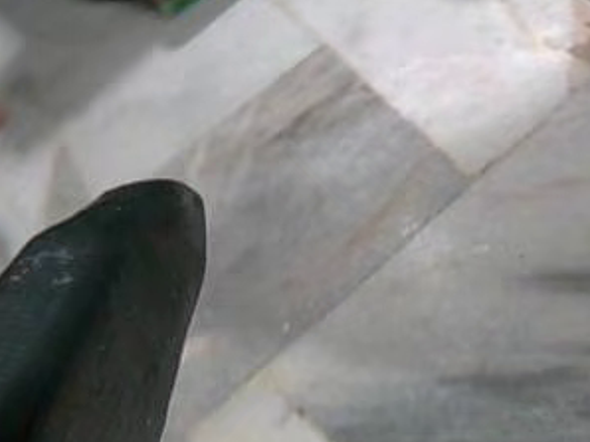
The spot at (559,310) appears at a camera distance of 804 millimetres.
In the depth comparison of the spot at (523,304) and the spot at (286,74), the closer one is the spot at (523,304).
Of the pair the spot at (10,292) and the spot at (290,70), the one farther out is the spot at (290,70).
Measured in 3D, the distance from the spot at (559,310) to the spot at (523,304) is 37 millimetres.
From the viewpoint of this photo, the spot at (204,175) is 1022 millimetres away.
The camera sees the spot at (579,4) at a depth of 974 millimetres.
